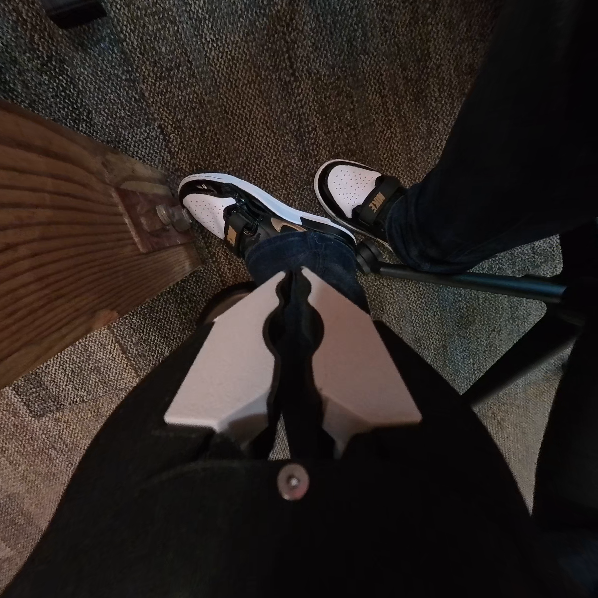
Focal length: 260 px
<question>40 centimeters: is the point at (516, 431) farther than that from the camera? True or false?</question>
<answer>True.</answer>
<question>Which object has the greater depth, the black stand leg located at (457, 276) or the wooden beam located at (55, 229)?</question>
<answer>The black stand leg.</answer>
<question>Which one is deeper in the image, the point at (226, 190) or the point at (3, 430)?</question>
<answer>The point at (3, 430).</answer>
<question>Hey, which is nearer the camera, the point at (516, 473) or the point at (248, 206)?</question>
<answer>The point at (248, 206).</answer>
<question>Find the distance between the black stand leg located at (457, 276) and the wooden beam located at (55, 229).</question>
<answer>52.8 centimeters.</answer>
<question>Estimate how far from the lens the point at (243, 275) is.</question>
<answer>54.8 centimeters.</answer>
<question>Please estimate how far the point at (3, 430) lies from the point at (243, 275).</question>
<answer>64.0 centimeters.</answer>
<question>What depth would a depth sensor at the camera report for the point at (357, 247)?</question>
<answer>52.6 centimeters.</answer>
